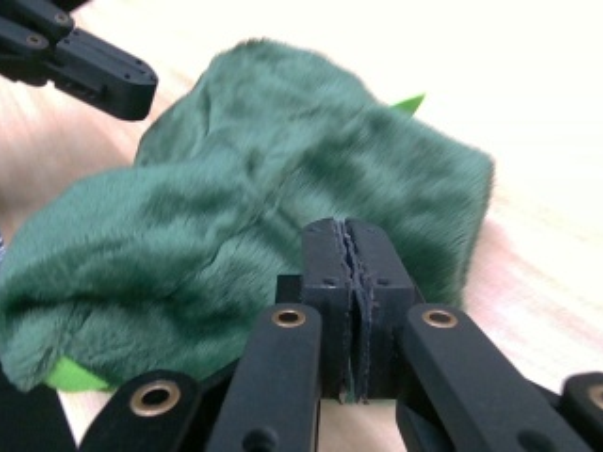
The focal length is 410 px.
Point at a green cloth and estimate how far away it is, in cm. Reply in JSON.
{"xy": [146, 260], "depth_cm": 9.6}
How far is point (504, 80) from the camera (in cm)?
21.3
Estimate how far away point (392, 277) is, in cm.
7.7
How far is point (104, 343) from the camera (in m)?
0.10
